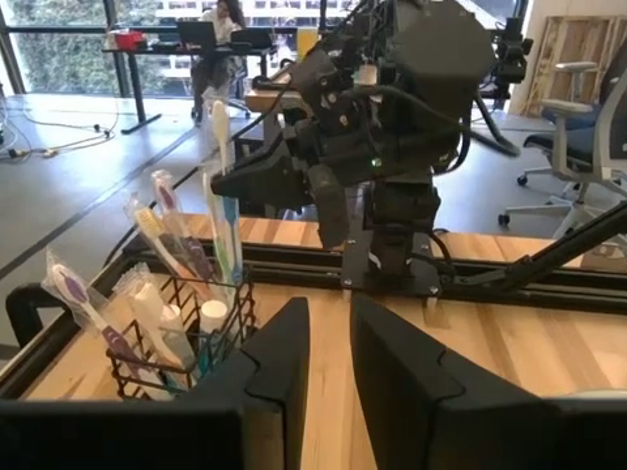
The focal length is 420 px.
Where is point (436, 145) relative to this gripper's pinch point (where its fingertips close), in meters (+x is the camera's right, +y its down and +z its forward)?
(0.094, -0.092, 0.237)

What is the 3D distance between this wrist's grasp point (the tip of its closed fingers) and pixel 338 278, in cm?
45.6

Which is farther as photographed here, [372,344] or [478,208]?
[478,208]

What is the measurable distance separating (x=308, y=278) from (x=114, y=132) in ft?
13.704

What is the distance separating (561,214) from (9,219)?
3.334 m

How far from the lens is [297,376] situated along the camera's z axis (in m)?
0.068

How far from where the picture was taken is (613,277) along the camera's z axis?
0.568 m

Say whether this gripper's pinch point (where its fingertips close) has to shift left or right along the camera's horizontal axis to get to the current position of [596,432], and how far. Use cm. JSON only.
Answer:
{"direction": "right", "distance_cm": 1.9}

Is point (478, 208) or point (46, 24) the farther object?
point (46, 24)

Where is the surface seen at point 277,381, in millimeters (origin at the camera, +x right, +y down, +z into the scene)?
(-5, 22, 62)

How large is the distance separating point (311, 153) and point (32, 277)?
2.207m

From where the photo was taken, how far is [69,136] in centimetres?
395.1

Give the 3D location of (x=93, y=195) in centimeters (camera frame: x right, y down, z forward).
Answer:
(-155.5, -28.1, 291.0)

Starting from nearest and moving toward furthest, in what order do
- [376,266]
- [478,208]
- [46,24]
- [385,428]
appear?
1. [385,428]
2. [376,266]
3. [478,208]
4. [46,24]

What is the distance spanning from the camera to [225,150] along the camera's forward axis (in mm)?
340

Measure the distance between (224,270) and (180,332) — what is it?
0.101 meters

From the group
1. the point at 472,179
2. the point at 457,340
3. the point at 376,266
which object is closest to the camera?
the point at 457,340

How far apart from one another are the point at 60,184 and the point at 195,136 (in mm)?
1327

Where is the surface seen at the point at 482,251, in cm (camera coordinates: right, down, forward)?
(25.5, 2.5, 65.1)

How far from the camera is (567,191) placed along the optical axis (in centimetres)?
284.6

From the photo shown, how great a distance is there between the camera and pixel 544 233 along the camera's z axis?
2.446 meters

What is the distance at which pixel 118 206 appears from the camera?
2.747m

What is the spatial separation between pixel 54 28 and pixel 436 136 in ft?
17.592

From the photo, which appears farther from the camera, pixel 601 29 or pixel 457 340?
pixel 601 29

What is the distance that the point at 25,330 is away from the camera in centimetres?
49.8

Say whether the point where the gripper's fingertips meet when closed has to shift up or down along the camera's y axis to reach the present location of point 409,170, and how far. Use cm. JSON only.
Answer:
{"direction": "up", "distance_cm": 7.4}

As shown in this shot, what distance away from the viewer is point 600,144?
1.933 meters
